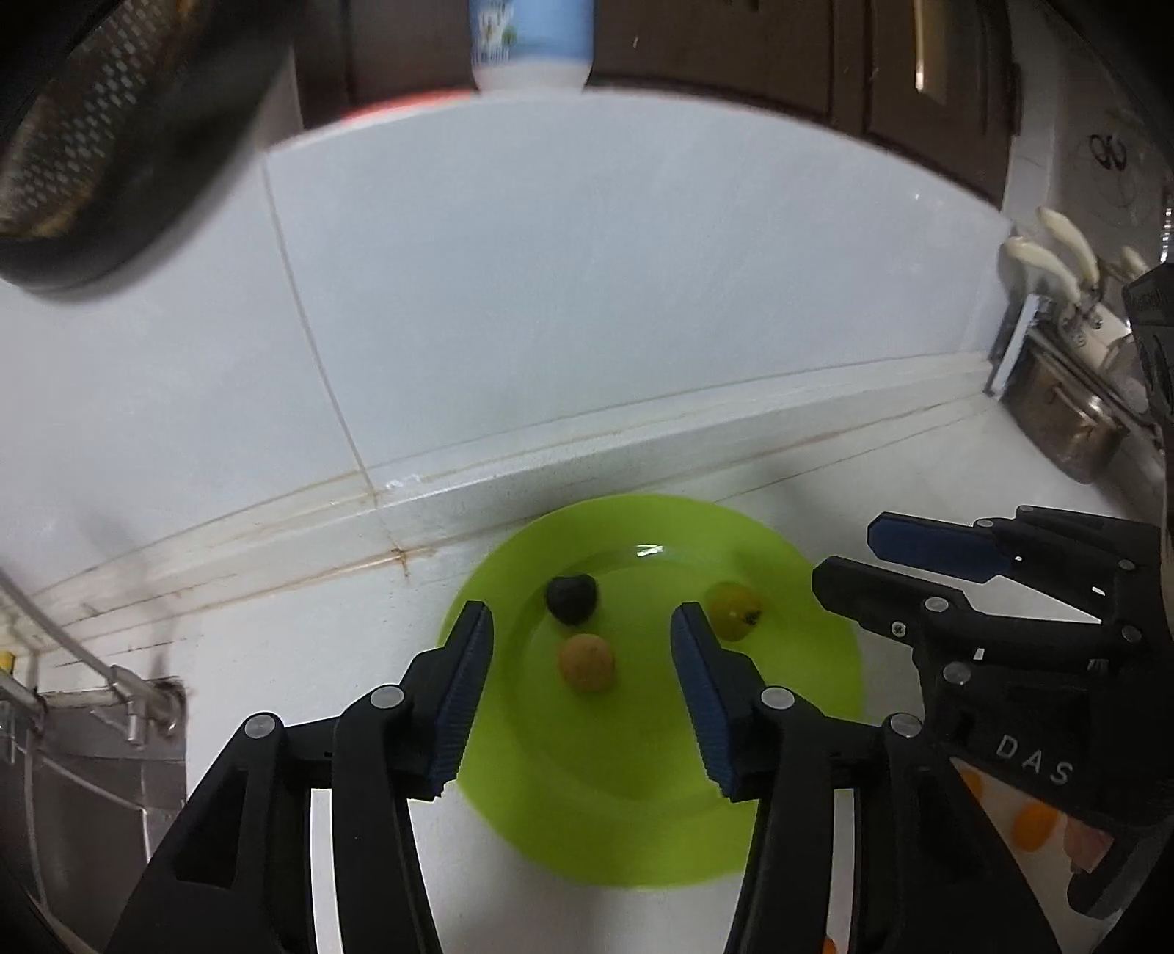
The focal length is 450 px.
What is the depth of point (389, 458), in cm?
24.1
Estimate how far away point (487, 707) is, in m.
0.194
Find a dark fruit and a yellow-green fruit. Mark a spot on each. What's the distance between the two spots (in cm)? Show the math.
Dark fruit: at (572, 597), depth ≈ 22.3 cm
Yellow-green fruit: at (731, 604), depth ≈ 21.1 cm
Difference across the image ≈ 7.9 cm
Depth difference = 22.3 − 21.1 = 1.2 cm
Total distance = √(difference across the image² + depth difference²) = √(7.9² + 1.2²) = 8.0 cm
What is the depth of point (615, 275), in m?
0.210
